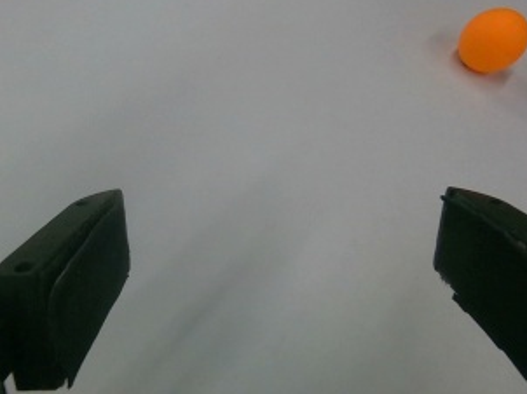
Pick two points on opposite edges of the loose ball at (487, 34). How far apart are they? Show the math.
Physical size ~ 3.9 cm
Edges: (471, 18), (514, 61)
Size in pixels = sqrt((514 - 471)**2 + (61 - 18)**2) = 61 px
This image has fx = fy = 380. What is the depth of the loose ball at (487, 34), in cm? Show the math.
Distance from the camera = focal length * physical size / size in pixels = 380 * 3.9 / 61 = 24.3 cm
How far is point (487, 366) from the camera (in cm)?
16.3
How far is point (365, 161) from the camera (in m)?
0.212
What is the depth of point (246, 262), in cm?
17.5
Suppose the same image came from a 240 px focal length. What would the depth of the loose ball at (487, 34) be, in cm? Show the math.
Distance from the camera = focal length * physical size / size in pixels = 240 * 3.9 / 61 = 15.3 cm
